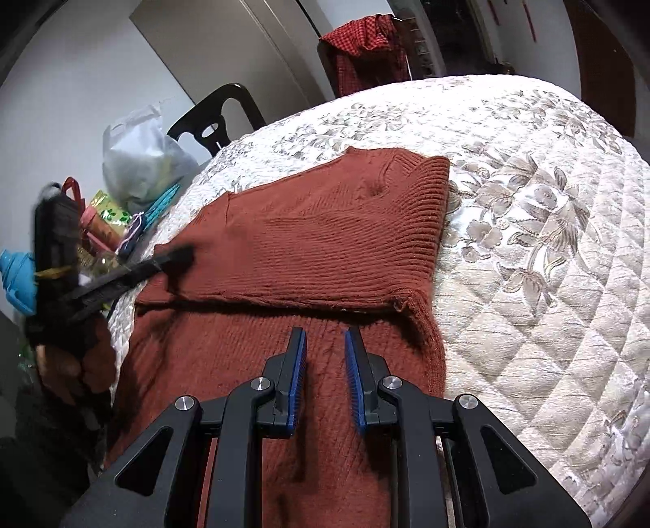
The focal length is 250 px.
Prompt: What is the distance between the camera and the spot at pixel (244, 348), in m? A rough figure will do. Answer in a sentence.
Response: The distance between the lens and the spot at pixel (244, 348) is 0.16 meters.

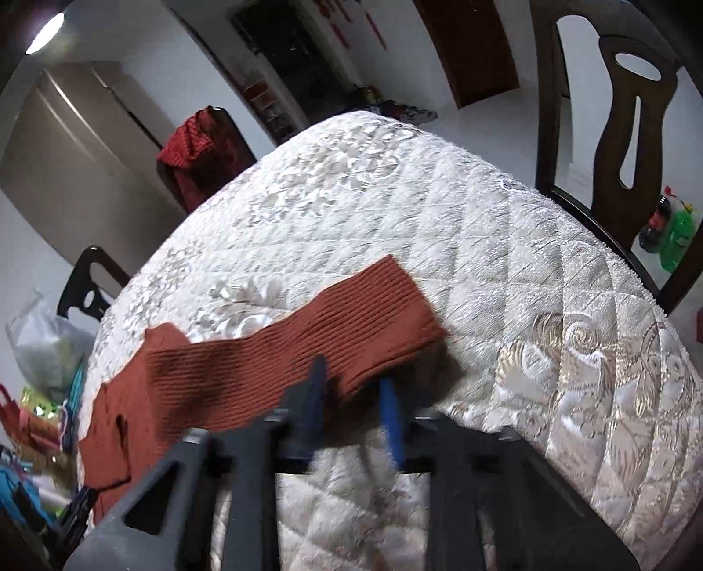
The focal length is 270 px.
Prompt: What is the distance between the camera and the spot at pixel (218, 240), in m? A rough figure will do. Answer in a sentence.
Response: The distance between the lens and the spot at pixel (218, 240) is 0.31 meters.

